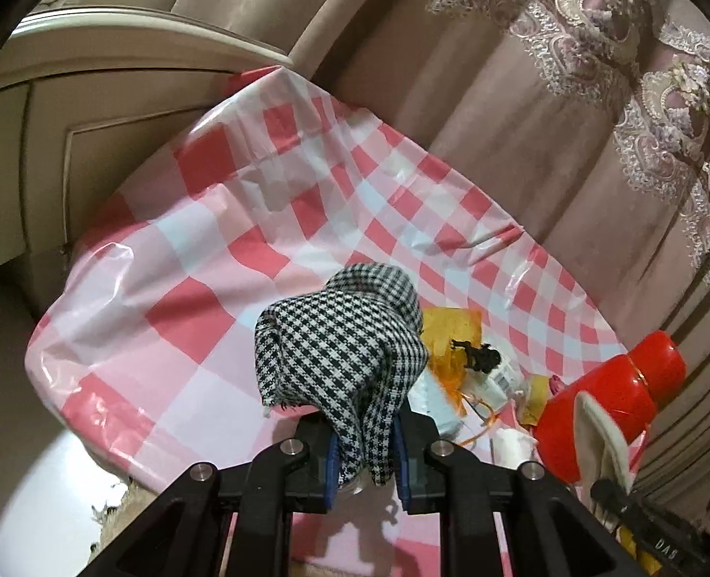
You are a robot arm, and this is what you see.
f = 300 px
Query: Which is nearest the camera out of the point at [553, 326] and the point at [198, 390]?
Result: point at [198, 390]
Query: Say the depth of the point at [480, 212]. Give it in centimetres. Number only.
Result: 56.9
Query: Could you check if the point at [330, 462] is closer to the camera than 10 centimetres? (yes/no)
Result: yes
Query: For my depth test, please say which of the point at [187, 200] and the point at [351, 126] is the farther object.
Result: point at [351, 126]
Query: Give me the range from the camera to the point at [244, 327]. Give it in centimetres. Number only.
Result: 22.4
Query: Taking depth into account, what's the distance between the point at [244, 327] and the point at [553, 326] (centimetres)? Number only.
Result: 64.0
Query: Please determine how far apart the point at [351, 126] and the point at [187, 200] are. Give it in centimetres. Number only.
Result: 39.6
